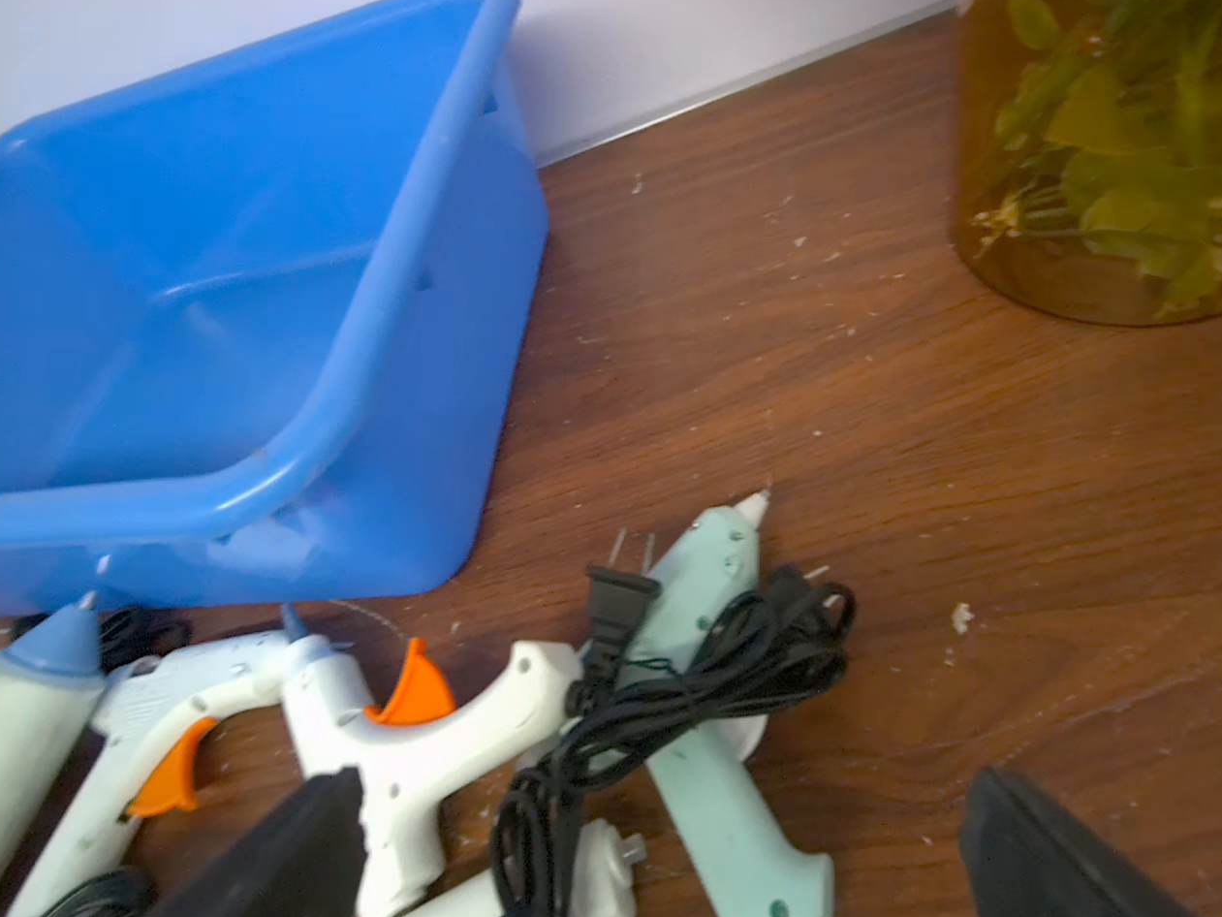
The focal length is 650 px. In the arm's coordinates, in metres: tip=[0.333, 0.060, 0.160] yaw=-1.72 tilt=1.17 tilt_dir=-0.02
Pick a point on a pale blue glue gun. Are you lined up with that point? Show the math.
Pale blue glue gun: pixel (767, 884)
Where the gripper would land if it went straight down: (780, 915)
Error right in the image ~ -0.002 m
Error up in the image ~ 0.007 m
Image right, in the arm's axes = (cos(yaw), sin(yaw)) = (cos(-1.72), sin(-1.72)) = (-0.149, -0.989)
Image up, in the arm's axes = (-sin(yaw), cos(yaw)) = (0.989, -0.149)
Move = error right * image right + error up * image up = -0.002 * (-0.149, -0.989) + 0.007 * (0.989, -0.149) = (0.007, 0.001) m
Goal = tip + move = (0.333, 0.060) + (0.007, 0.001) = (0.340, 0.061) m
Length of the move = sqrt(0.007**2 + 0.001**2) = 0.007 m
Lined up (within 0.02 m)? 0.007 < 0.02, so yes
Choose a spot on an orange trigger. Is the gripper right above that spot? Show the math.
Orange trigger: pixel (424, 698)
Where the gripper would land if it went straight down: (780, 915)
Error right in the image ~ -0.122 m
Error up in the image ~ 0.064 m
Image right, in the arm's axes = (cos(yaw), sin(yaw)) = (cos(-1.72), sin(-1.72)) = (-0.149, -0.989)
Image up, in the arm's axes = (-sin(yaw), cos(yaw)) = (0.989, -0.149)
Move = error right * image right + error up * image up = -0.122 * (-0.149, -0.989) + 0.064 * (0.989, -0.149) = (0.081, 0.111) m
Goal = tip + move = (0.333, 0.060) + (0.081, 0.111) = (0.414, 0.171) m
Length of the move = sqrt(0.081**2 + 0.111**2) = 0.137 m
Lined up (within 0.02 m)? 0.137 >= 0.02, so no
